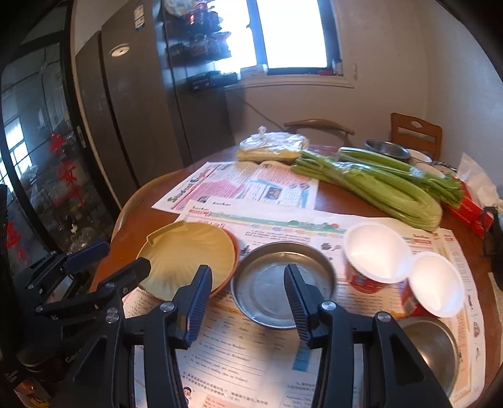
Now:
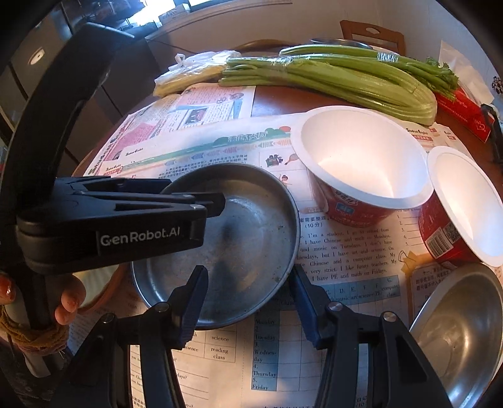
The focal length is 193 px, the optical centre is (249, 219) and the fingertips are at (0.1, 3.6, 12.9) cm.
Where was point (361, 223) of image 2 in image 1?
[367, 290]
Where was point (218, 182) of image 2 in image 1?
[293, 254]
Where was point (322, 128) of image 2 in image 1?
[358, 235]
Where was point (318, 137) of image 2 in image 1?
[356, 240]
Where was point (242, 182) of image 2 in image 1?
[308, 258]
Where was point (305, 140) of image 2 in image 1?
[348, 241]
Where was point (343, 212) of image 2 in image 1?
[358, 282]
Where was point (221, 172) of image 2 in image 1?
[296, 249]
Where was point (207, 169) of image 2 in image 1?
[287, 244]
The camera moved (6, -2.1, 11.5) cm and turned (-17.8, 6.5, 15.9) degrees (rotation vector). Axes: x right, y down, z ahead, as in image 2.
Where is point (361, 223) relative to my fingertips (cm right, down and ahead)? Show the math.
Match in image 1: (367, 290)
Lens distortion: too large to triangulate
Estimated depth ≈ 12.2 cm
Right of the camera ≈ 8.0 cm
Down from the camera ≈ 0.3 cm
From the fingertips = (right, down, depth) - fingertips = (8.0, 0.3, 12.2) - (0.1, 3.6, 12.9) = (7.9, -3.3, -0.7) cm
If I closed now, would that point be between the fingertips? no
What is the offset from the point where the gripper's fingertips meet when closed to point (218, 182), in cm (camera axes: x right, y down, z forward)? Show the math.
Match in image 1: (293, 254)
Lens distortion: small
With the camera's turn undone = (293, 254) rotated by (17.8, -6.5, -15.9) degrees = (270, 184)
Disparity in x = 270 - 218 = 52 px
Pixels from centre = 270 - 249 = 21 px
Depth = (focal length × move right - pixels from centre × move ahead) / disparity = (193 × 6 - 21 × 11.5) / 52 = (1158 - 241.5) / 52 = 916.5 / 52 = 17.6 cm
Right of the camera = (x - centre x) × depth / focal length = (218 - 249) × 17.6 / 193 = -2.8 cm
Down from the camera = (y - centre y) × depth / focal length = (182 - 219) × 17.6 / 193 = -3.4 cm
From the fingertips = (right, down, depth) - fingertips = (-2.8, -3.4, 17.6) - (0.1, 3.6, 12.9) = (-2.9, -7.0, 4.7) cm
If I closed now, would that point be between the fingertips? no
